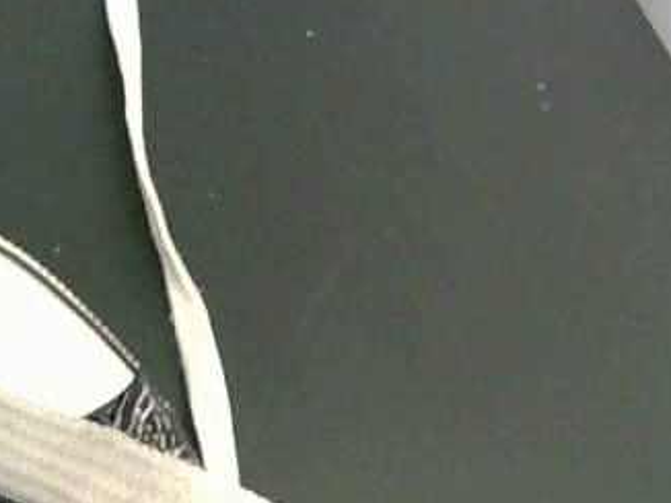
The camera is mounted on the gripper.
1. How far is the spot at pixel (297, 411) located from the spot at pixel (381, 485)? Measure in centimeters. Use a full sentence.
The spot at pixel (297, 411) and the spot at pixel (381, 485) are 3.6cm apart.
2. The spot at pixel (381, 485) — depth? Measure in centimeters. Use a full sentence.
The camera is separated from the spot at pixel (381, 485) by 24.3cm.
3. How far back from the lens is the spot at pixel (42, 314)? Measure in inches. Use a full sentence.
The distance between the lens and the spot at pixel (42, 314) is 6.2in.
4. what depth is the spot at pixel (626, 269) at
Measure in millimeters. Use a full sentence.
The distance between the lens and the spot at pixel (626, 269) is 415mm.
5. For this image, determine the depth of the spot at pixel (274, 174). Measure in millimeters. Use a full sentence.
Measured from the camera, the spot at pixel (274, 174) is 279mm away.
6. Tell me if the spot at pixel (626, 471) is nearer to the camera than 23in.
Yes.
